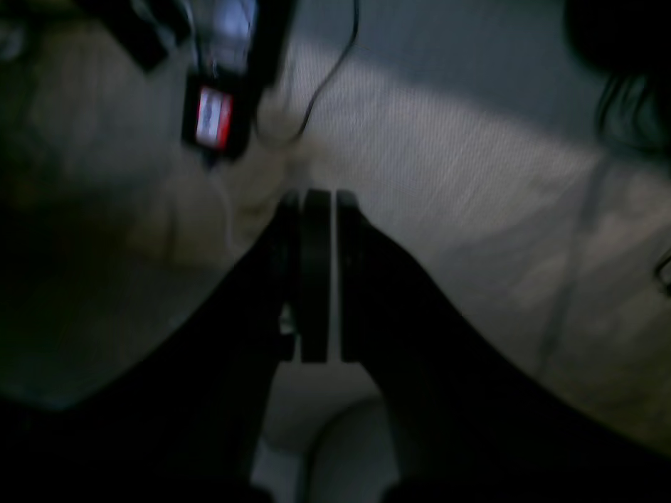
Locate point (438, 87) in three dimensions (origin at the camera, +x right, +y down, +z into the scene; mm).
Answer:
(37, -58, 140)

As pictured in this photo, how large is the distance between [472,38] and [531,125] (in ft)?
0.126

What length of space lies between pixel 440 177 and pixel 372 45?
0.180ft

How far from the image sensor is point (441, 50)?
0.134 m

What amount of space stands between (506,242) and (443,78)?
74 millimetres

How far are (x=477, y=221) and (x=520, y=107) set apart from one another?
4.6 centimetres

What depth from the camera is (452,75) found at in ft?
0.451

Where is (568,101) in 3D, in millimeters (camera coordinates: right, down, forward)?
(82, -53, 140)

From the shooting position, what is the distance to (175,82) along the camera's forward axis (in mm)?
143

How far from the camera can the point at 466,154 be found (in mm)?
151

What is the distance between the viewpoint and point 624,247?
167 mm

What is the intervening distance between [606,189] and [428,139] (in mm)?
74

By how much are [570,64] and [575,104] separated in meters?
0.014

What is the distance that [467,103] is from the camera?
0.466 ft

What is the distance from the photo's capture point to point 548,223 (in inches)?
6.43

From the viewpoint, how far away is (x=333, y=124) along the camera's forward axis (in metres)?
0.148

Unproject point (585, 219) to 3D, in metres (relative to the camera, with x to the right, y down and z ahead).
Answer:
(0.102, -0.013, 0.162)

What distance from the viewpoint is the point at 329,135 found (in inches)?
5.90
